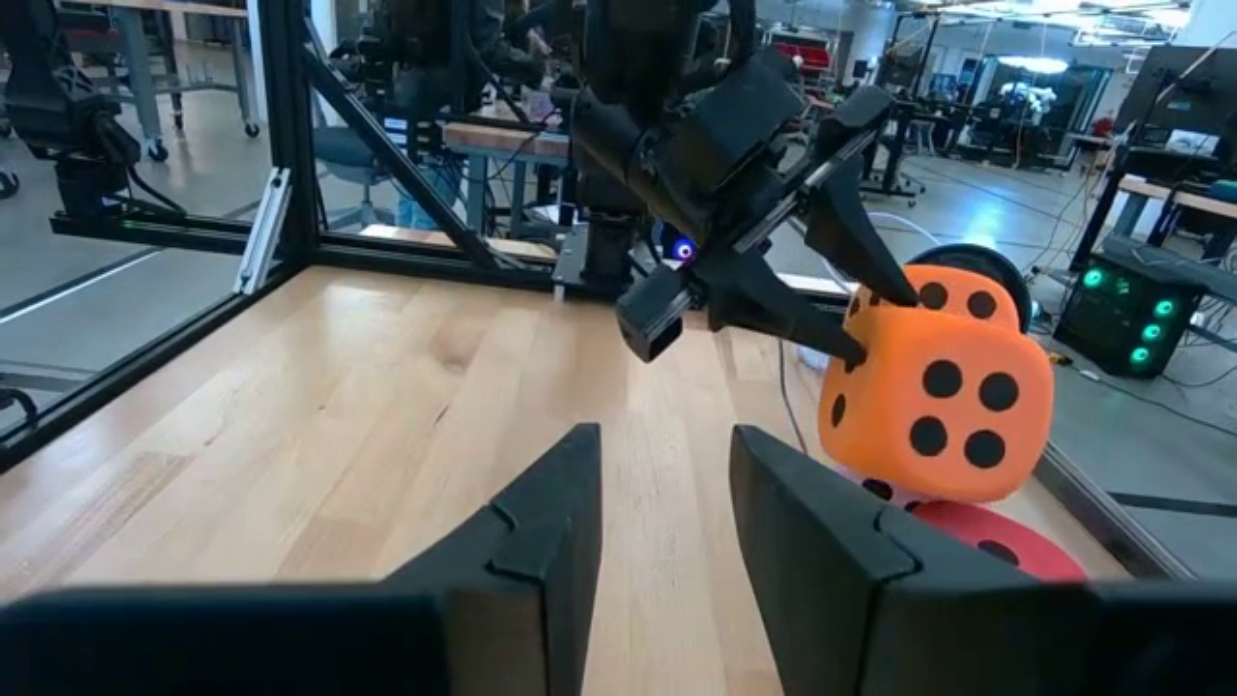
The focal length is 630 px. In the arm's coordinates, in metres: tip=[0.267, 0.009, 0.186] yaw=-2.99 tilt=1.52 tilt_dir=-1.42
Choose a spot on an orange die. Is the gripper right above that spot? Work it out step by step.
Orange die: pixel (934, 412)
Going straight down, the gripper lands: below the picture
Error right in the picture ~ 0.154 m
Error up in the picture ~ 0.174 m
Picture right, in the arm's axes = (cos(yaw), sin(yaw)) = (cos(-2.99), sin(-2.99)) = (-0.989, -0.151)
Picture up, in the arm's axes = (-sin(yaw), cos(yaw)) = (0.151, -0.989)
Move = error right * picture right + error up * picture up = 0.154 * (-0.989, -0.151) + 0.174 * (0.151, -0.989) = (-0.126, -0.195) m
New position = tip + move = (0.267, 0.009) + (-0.126, -0.195) = (0.141, -0.186) m
Distance to move = sqrt((-0.126)**2 + (-0.195)**2) = 0.232 m
Lined up (within 0.02 m)? 0.232 >= 0.02, so no
